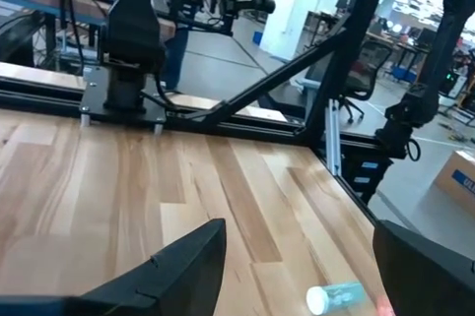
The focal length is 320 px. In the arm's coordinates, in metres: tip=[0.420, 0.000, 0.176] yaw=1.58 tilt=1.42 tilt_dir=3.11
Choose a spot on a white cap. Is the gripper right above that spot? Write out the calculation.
White cap: at (317, 300)
Spot straight below the gripper: below the image
Gap right in the image ≈ 0.083 m
Gap up in the image ≈ 0.137 m
Image right, in the arm's axes = (cos(yaw), sin(yaw)) = (cos(1.58), sin(1.58)) = (-0.009, 1.000)
Image up, in the arm's axes = (-sin(yaw), cos(yaw)) = (-1.000, -0.009)
Move = gap right × image right + gap up × image up = 0.083 × (-0.009, 1.000) + 0.137 × (-1.000, -0.009) = (-0.138, 0.082) m
New position = tip + move = (0.420, 0.000) + (-0.138, 0.082) = (0.282, 0.082) m
Distance to move = √((-0.138)² + 0.082²) = 0.161 m
Lined up (within 0.02 m)? 0.161 ≥ 0.02, so no
